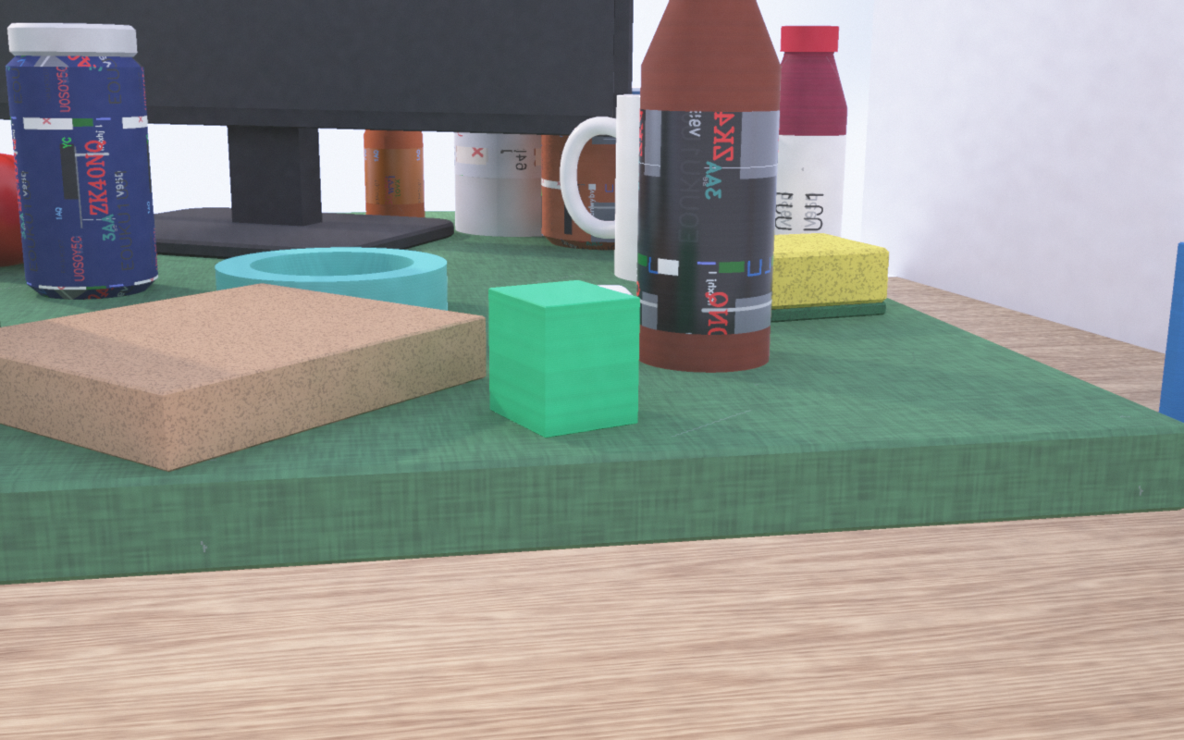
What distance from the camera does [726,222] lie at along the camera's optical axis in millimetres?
483

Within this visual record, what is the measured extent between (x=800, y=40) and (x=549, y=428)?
33.3 cm

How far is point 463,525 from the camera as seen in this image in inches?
15.17

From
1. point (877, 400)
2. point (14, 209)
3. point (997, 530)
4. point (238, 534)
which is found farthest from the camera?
point (997, 530)

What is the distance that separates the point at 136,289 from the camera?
25.55 inches

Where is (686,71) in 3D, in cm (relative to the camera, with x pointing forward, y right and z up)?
(47.2, 3.5, 11.0)

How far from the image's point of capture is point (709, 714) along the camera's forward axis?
1808 millimetres

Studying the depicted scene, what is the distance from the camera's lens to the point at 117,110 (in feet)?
2.043

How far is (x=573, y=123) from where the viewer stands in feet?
2.503

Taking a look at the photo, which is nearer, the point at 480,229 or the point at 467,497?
the point at 467,497

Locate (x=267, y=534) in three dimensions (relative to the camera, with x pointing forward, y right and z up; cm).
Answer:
(37.4, -9.5, -4.8)

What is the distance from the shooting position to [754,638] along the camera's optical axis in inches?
80.68

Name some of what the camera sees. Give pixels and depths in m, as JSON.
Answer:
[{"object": "block", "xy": [563, 356], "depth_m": 0.404}, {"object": "bottle", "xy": [394, 173], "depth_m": 0.935}]

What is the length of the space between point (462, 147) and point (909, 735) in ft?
3.960

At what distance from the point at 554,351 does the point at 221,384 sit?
10.1 cm

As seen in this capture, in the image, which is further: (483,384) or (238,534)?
(483,384)

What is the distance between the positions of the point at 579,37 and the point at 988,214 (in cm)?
452.7

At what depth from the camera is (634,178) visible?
2.276 ft
